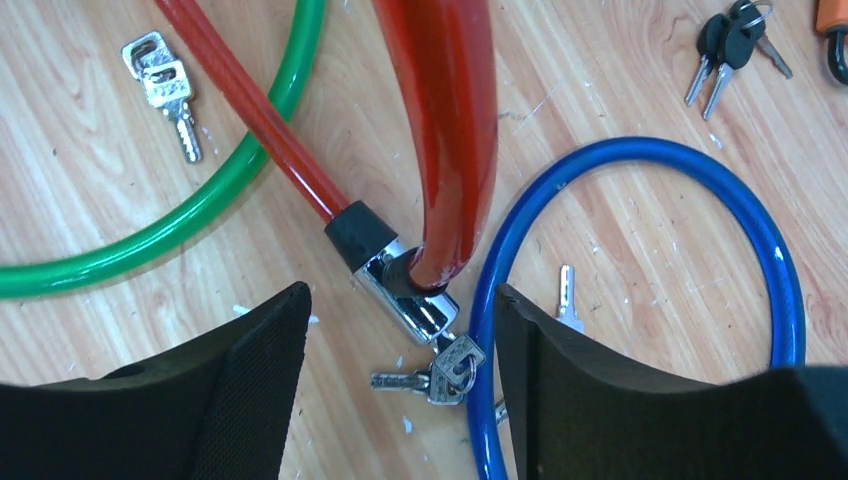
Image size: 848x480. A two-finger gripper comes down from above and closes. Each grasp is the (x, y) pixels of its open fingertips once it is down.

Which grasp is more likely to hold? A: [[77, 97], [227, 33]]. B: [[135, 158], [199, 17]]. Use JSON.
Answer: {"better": "A", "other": "slips"}

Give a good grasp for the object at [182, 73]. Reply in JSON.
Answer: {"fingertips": [[84, 116], [245, 57]]}

